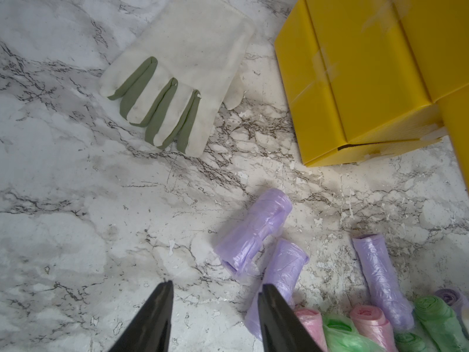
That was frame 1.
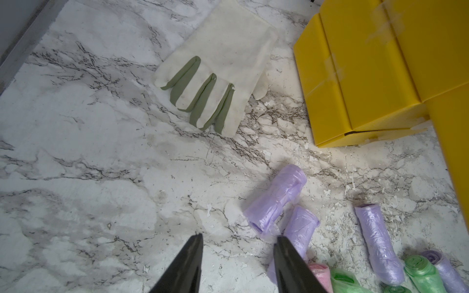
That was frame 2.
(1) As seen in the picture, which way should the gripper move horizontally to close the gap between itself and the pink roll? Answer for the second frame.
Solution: right
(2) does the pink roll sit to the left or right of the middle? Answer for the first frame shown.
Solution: right
